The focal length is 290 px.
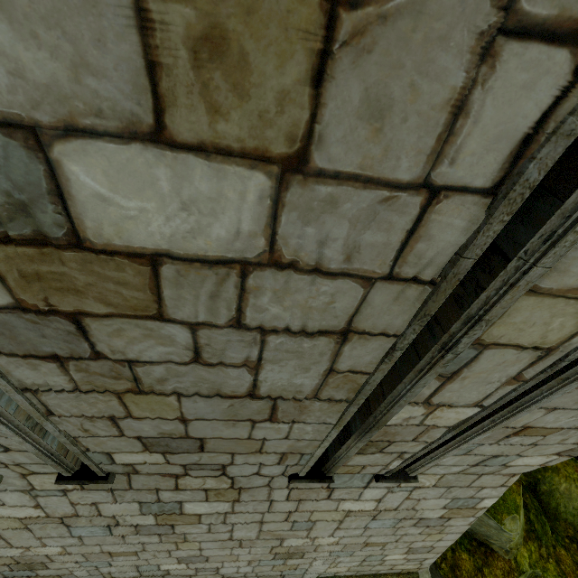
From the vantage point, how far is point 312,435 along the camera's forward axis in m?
2.24

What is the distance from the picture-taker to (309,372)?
61.0 inches

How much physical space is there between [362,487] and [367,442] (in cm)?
152

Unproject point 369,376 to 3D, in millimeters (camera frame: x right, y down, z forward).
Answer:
(447, 482, 1599)

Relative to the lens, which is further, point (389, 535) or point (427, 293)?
point (389, 535)

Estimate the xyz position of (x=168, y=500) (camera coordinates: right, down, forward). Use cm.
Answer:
(-136, 238, 325)

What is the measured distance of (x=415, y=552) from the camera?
520 cm

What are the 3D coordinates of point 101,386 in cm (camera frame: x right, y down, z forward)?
(-102, 53, 158)

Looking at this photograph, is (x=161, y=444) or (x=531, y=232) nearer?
(x=531, y=232)

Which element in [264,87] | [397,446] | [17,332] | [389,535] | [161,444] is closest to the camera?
[264,87]

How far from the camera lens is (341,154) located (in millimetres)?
755

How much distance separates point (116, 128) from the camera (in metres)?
0.70

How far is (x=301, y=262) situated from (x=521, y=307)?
988 millimetres

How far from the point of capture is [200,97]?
653mm

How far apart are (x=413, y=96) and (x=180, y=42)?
1.70ft

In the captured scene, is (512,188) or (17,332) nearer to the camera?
(512,188)

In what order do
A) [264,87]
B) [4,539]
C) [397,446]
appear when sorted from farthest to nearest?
[4,539] → [397,446] → [264,87]

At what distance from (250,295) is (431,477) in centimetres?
358

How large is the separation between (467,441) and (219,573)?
5.41 meters

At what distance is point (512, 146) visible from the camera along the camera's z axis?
2.50 ft

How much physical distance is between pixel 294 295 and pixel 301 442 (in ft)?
5.75

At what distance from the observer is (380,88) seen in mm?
656

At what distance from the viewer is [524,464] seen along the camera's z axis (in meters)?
3.13
